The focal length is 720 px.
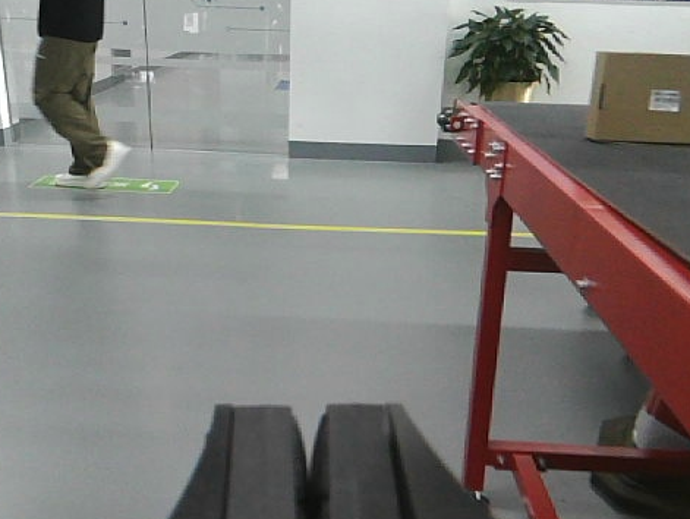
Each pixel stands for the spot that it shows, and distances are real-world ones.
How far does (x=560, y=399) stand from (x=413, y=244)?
4.242ft

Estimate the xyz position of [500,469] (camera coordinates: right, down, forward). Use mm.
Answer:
(311, 424, 1488)

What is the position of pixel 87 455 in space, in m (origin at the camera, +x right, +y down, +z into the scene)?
(-0.583, 0.443, 1.616)

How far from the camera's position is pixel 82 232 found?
3.103 m

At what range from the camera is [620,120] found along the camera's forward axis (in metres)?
1.301

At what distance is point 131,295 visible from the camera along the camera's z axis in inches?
97.65

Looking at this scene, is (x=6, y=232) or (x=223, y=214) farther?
(x=223, y=214)

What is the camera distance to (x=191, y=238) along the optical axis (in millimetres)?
3082

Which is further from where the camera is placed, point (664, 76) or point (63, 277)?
point (63, 277)

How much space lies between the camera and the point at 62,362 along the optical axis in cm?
200.4

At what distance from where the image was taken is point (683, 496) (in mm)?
1548

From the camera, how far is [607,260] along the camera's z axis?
78.6 cm

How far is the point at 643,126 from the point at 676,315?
2.519ft

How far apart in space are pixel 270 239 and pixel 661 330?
100.76 inches

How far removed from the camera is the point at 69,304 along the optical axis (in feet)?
7.842

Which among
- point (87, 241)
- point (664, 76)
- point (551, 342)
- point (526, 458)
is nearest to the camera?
point (664, 76)

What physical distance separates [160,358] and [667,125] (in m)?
1.428
